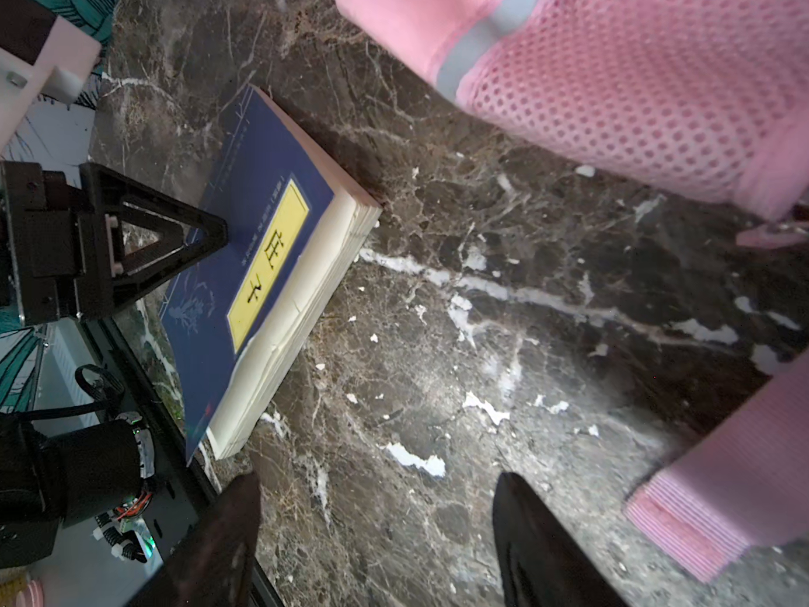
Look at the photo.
**Question:** Which direction, right or left, do you sweep the yellow label at <289, 216> to get it closer to the gripper, as the camera sees it?
**Answer:** right

**Question:** If the robot was trying to centre the blue book at <246, 302>, did its aim overshoot to the left?
**Answer:** no

**Question:** With one ping from a sonar on the camera, would it pick up the echo off the ribbed pink webbing strap at <694, 503> before the one off the yellow label at <289, 216>?
**Answer:** yes

**Question:** If tape were laid horizontally from the left edge of the picture, which would it reach only using more tape, the ribbed pink webbing strap at <694, 503> or the yellow label at <289, 216>?
**Answer:** the ribbed pink webbing strap

**Question:** Suppose the blue book at <246, 302> is centered in the frame; which way should the camera turn to center the ribbed pink webbing strap at <694, 503> instead, right or left?
**Answer:** right

**Question:** If depth is the z coordinate along the optical axis, pointing away from the lens, is the depth of the yellow label at <289, 216> higher than that of the ribbed pink webbing strap at <694, 503>?
**Answer:** yes

